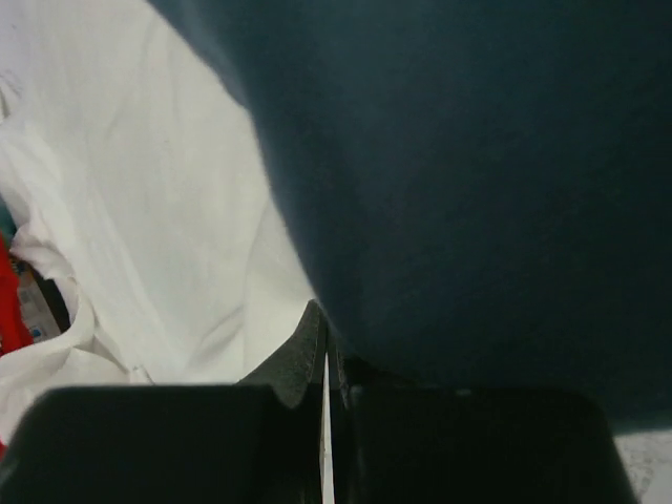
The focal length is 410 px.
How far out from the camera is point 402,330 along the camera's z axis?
15.5cm

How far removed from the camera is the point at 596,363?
0.13 metres

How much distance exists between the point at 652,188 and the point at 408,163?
68 millimetres

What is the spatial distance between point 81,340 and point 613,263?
58.9 cm

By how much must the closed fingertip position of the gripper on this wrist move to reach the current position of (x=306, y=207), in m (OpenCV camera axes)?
(-0.010, -0.040, 0.020)

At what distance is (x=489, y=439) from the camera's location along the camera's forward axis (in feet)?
0.10

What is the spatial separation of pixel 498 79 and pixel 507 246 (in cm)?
5.1

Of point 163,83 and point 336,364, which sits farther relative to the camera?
point 163,83

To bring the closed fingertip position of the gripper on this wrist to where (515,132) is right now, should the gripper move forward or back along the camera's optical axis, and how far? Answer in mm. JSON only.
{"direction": "back", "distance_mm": 30}

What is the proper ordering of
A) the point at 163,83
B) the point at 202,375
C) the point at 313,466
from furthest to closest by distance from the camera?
1. the point at 202,375
2. the point at 163,83
3. the point at 313,466

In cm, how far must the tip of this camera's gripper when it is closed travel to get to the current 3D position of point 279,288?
8.8

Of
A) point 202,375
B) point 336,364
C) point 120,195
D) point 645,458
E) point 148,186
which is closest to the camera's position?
point 336,364

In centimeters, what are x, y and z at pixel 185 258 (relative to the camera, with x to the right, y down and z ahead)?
(-10.7, 0.4, 29.6)

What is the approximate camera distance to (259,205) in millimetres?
215

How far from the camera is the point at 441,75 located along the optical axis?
12.4cm

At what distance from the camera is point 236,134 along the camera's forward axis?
206 millimetres

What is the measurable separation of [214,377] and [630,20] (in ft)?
1.12

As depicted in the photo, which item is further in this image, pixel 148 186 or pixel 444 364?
pixel 148 186

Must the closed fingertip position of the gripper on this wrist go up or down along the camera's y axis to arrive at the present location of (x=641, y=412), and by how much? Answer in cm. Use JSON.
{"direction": "down", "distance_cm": 2.9}

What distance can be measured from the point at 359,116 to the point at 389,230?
0.137 ft

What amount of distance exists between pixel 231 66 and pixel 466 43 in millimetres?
104

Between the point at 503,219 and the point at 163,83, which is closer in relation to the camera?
the point at 503,219

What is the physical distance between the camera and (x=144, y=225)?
32.0 centimetres

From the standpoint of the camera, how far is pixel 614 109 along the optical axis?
104 millimetres

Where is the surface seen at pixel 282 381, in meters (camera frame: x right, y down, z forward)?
(-0.010, 0.025, 0.079)

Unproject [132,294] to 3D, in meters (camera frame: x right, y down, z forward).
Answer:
(-0.196, 0.040, 0.398)

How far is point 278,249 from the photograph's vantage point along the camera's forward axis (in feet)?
0.72
